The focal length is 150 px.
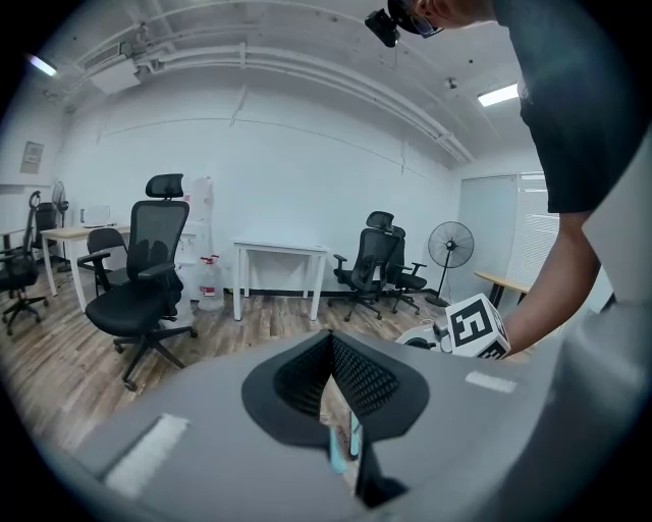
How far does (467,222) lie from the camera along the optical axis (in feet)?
7.103

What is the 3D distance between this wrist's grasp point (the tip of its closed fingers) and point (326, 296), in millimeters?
2064

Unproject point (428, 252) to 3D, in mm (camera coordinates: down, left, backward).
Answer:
(-122, -1874, -2576)

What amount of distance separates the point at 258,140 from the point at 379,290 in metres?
2.221

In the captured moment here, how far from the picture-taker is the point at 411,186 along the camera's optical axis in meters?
2.178

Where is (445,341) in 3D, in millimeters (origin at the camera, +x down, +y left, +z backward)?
(121, -172, -177)

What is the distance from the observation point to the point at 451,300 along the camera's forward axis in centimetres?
234.9

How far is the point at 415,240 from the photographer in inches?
94.93

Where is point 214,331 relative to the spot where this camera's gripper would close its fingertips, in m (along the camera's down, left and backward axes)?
(0.569, 0.974, -0.951)

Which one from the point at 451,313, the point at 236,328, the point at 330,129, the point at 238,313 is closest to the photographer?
the point at 451,313

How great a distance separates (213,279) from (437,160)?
397.8 cm

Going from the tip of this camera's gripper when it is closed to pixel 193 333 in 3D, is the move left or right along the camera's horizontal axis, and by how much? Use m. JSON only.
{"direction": "left", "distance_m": 1.075}

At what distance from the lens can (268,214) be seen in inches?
66.07

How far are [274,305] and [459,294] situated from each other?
3.027 m

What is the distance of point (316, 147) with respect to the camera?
1652 mm

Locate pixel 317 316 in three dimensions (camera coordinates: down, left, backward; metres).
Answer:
(0.638, 0.118, -1.633)

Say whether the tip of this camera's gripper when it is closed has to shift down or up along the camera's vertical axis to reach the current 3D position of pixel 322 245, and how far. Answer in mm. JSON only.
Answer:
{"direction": "up", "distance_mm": 229}

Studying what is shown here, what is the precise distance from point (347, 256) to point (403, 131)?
2.312 metres

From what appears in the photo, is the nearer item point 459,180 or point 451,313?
point 451,313

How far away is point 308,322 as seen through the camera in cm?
149.5

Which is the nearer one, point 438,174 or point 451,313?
point 451,313

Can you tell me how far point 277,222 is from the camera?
173.0 centimetres

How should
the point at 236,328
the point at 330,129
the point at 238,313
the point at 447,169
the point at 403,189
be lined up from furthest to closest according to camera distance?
1. the point at 447,169
2. the point at 403,189
3. the point at 330,129
4. the point at 238,313
5. the point at 236,328

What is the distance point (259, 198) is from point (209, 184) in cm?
59.2

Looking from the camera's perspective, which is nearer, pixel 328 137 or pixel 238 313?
pixel 238 313

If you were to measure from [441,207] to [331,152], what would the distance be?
90.54 inches

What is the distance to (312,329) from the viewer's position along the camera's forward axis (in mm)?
1391
